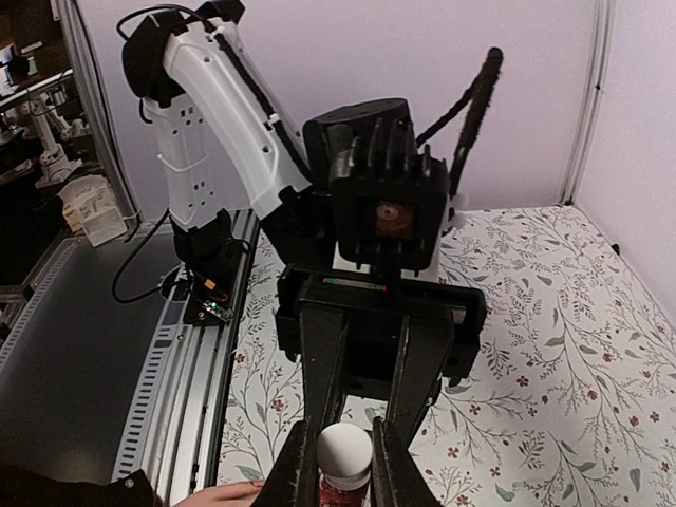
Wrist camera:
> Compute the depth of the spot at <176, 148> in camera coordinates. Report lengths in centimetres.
Around 37.2 cm
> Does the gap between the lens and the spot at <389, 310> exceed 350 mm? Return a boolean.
False
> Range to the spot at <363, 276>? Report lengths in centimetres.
Around 17.1 cm
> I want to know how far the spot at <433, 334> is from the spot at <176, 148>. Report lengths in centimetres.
Around 35.6 cm
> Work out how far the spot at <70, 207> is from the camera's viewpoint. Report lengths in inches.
Around 28.7 in
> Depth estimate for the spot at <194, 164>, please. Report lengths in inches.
Around 15.8 in
